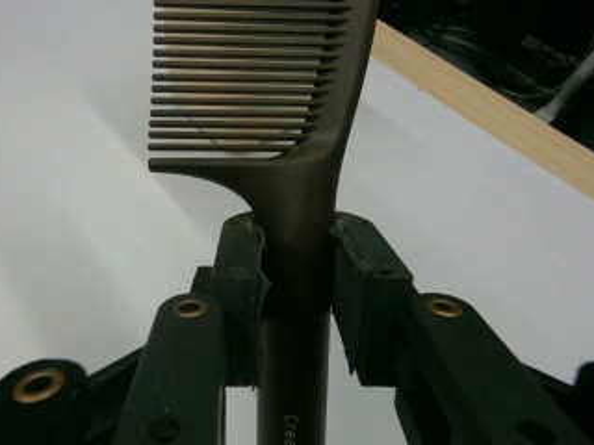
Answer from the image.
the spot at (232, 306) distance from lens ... 7.0 cm.
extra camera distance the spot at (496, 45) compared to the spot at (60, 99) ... 127.8 cm.
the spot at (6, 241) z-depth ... 20.4 cm.
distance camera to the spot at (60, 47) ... 31.2 cm.
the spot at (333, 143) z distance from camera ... 8.0 cm.
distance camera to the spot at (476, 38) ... 166.9 cm.
